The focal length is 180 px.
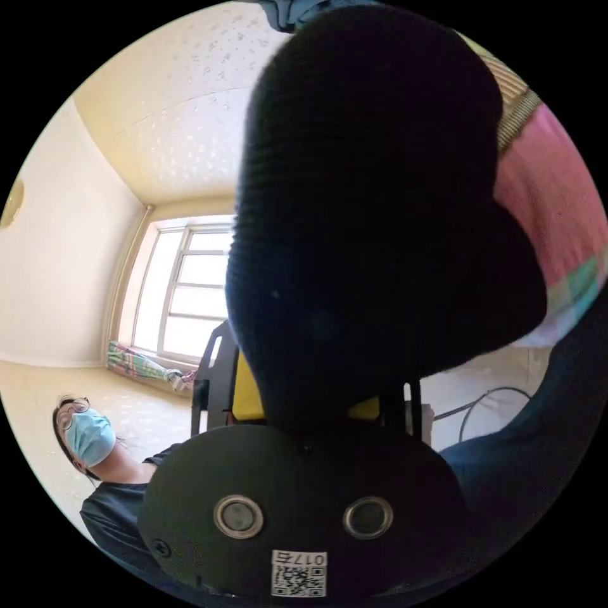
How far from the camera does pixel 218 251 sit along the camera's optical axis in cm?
213.3

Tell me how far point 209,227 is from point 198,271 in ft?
2.275

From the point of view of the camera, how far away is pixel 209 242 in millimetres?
2165

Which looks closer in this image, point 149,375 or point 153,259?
point 149,375

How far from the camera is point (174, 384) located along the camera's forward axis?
145.4 centimetres

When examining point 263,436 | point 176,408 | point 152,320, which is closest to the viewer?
point 263,436

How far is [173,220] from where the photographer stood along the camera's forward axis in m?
1.998

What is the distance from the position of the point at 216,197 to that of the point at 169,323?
6.018 feet

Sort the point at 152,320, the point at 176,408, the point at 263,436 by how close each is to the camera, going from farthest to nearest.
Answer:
the point at 152,320 → the point at 176,408 → the point at 263,436

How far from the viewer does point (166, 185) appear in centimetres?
163.1

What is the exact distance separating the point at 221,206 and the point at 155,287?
4.800ft

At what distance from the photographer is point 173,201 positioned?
6.413ft

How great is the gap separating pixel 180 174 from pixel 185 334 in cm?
203.9

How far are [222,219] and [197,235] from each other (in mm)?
472

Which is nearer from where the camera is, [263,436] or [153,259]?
[263,436]

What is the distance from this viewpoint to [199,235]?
86.22 inches

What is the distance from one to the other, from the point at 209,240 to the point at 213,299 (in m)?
0.895

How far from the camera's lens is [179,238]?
2.163 meters

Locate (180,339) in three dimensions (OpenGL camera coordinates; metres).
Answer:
(-1.489, -0.344, -1.835)

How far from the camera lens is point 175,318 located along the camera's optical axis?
6.199 feet

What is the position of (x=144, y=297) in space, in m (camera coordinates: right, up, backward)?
(-2.276, 0.181, -1.930)

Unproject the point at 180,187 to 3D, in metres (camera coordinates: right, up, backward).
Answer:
(-1.676, 1.682, -1.735)

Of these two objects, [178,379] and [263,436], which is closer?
[263,436]
